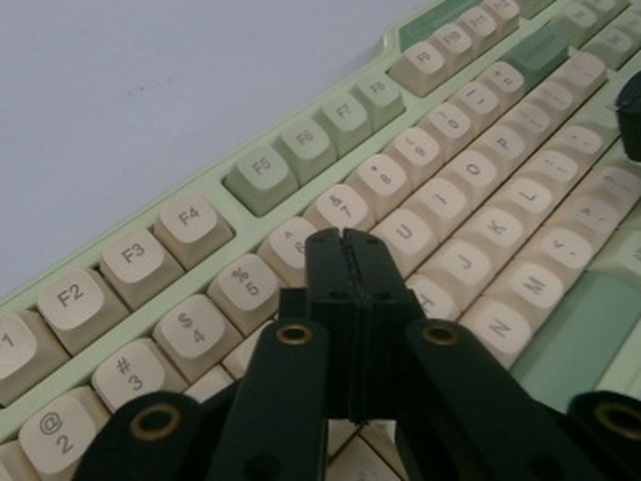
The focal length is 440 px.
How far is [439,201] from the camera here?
0.145 metres

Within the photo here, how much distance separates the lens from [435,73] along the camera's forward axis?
0.570 feet

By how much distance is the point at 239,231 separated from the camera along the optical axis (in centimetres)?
13.6

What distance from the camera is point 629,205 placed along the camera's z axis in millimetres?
153

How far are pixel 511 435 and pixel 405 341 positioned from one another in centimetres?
2.2

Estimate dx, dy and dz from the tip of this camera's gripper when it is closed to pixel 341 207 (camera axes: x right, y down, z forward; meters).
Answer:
(0.004, -0.018, 0.023)

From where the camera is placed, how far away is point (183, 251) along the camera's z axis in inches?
4.85

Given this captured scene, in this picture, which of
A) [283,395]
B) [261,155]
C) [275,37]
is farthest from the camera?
[275,37]

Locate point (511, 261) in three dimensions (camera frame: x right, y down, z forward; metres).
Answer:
(0.060, 0.007, 0.141)

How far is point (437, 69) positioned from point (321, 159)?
0.219 feet

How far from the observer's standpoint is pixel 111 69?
219 mm

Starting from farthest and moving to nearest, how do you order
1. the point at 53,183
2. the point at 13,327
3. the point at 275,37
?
the point at 275,37 → the point at 53,183 → the point at 13,327

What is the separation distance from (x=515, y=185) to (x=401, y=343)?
10.3 cm

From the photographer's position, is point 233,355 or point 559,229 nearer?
point 233,355

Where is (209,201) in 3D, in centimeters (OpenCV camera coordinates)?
(-3.4, -1.2, 13.2)

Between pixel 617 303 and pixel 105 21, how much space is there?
10.95 inches

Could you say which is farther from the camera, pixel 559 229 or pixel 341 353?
pixel 559 229

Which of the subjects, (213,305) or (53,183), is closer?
(213,305)

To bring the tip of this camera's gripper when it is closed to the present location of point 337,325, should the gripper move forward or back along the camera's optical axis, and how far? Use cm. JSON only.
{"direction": "back", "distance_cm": 3.8}

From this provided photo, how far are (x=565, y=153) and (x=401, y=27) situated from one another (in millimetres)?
91

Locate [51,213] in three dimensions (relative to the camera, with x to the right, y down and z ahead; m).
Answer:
(-0.109, -0.011, 0.169)

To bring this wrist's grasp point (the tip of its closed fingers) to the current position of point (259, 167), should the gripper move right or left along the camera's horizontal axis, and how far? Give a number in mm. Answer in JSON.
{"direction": "left", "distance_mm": 22}

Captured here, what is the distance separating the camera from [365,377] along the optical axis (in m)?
0.076

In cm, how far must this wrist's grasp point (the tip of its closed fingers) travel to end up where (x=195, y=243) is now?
4.1

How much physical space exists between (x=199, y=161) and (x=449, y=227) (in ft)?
0.359

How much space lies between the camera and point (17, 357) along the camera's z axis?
102mm

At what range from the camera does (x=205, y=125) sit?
0.659 feet
